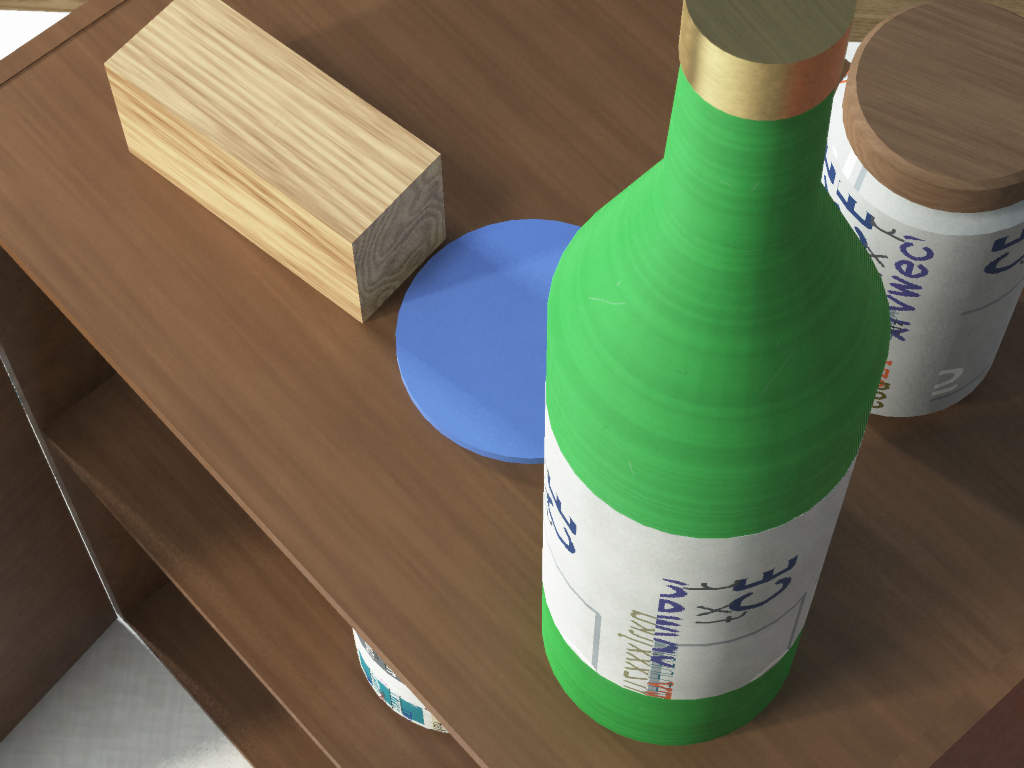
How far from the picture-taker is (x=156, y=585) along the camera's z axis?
1.111 metres

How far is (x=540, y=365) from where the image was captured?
0.683 m

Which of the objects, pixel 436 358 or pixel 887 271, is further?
pixel 436 358

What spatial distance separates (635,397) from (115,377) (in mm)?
508

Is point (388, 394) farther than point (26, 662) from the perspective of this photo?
No

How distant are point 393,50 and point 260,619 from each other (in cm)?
25.5

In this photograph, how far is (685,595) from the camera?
52.8 cm

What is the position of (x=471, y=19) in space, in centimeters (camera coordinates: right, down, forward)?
(-1.4, -12.5, 75.0)

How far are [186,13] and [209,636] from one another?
48.3 cm

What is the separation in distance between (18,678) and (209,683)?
0.311 ft

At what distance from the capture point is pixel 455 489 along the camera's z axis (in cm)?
66.8

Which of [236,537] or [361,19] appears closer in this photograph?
[361,19]

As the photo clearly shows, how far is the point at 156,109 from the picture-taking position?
2.232 feet

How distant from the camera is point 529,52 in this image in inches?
29.28

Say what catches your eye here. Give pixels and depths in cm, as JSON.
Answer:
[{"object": "jar", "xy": [936, 189], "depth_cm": 56.5}, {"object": "block", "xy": [280, 151], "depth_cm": 66.7}]

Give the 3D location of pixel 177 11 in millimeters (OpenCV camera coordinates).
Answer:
(-106, -118, 691)

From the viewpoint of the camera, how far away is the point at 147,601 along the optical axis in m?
1.113

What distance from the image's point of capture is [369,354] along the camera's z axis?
69.0 cm
